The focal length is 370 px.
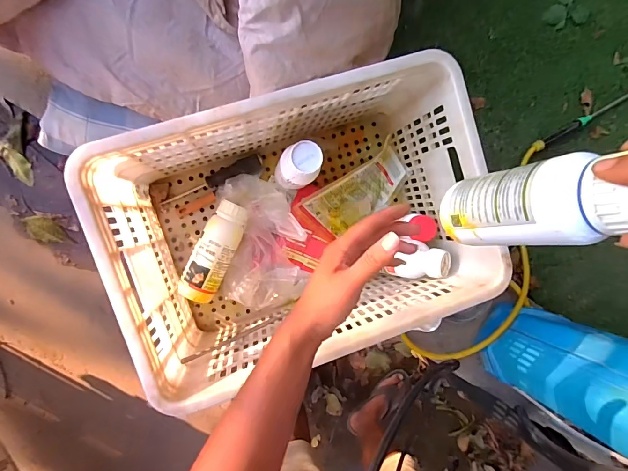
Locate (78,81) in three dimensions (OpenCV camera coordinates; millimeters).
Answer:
(-341, -223, 536)

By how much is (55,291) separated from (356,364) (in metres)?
0.978

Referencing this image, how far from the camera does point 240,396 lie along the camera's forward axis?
0.340 m

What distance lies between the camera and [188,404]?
1.580 feet

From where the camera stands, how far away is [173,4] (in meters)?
0.532

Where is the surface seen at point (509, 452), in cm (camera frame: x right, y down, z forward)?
(73.1, 81.3, 138.5)

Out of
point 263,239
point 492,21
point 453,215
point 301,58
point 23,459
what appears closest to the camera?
point 453,215

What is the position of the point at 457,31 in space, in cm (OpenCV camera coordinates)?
(33.1, -47.0, 85.1)

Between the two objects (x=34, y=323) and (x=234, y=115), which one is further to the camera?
(x=34, y=323)

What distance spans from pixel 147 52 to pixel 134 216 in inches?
9.86

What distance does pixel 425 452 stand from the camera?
1310mm

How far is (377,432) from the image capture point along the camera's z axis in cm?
105.9

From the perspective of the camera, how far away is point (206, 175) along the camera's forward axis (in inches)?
29.00

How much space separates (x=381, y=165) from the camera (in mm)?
770

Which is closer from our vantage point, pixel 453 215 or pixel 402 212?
pixel 453 215

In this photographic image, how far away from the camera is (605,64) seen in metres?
0.915

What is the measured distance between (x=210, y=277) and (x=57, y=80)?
384mm

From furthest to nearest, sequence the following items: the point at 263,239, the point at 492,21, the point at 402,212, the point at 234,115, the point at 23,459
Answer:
1. the point at 23,459
2. the point at 492,21
3. the point at 263,239
4. the point at 234,115
5. the point at 402,212

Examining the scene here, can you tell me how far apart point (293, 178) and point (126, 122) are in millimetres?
278

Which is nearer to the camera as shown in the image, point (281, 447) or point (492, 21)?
point (281, 447)

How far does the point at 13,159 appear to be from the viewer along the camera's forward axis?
109.1 cm

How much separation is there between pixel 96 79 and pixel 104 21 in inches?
3.07

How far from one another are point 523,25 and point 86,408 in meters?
1.597
